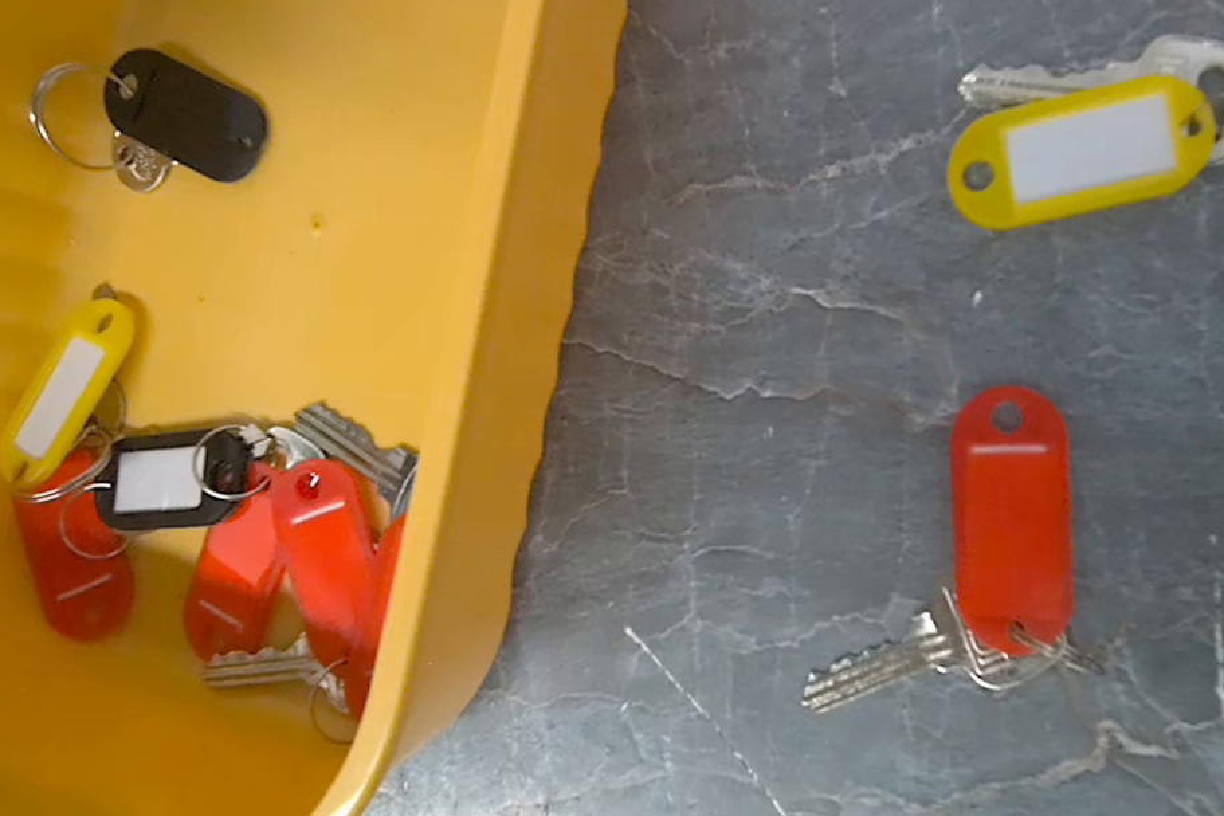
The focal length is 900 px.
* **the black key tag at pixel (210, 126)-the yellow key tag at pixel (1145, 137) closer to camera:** the yellow key tag
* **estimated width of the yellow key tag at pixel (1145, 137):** 2.2 cm
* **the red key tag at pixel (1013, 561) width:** 2.2 cm
